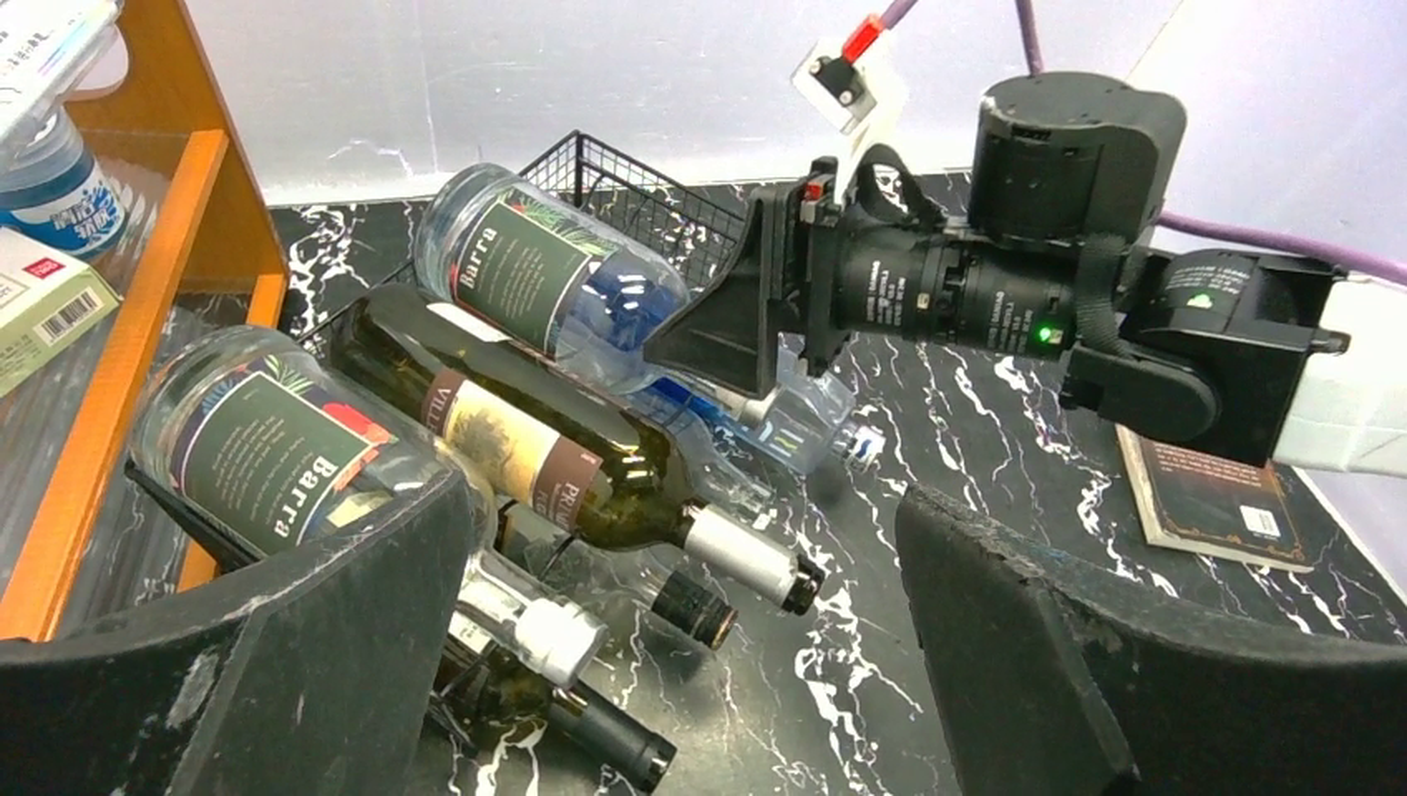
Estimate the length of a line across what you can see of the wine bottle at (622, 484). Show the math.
True span ≈ 29.3 cm
Endpoints: (343, 320), (814, 597)
Span in pixels = √((814 - 343)² + (597 - 320)²) = 546 px
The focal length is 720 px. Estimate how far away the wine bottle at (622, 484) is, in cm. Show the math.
Depth = focal length · true span / span in pixels = 720 · 29.3 / 546 = 38.6 cm
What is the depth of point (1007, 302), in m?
0.306
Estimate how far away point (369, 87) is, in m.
0.617
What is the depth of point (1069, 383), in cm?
29.5
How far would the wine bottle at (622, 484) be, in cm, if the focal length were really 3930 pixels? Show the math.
Depth = focal length · true span / span in pixels = 3930 · 29.3 / 546 = 210.9 cm
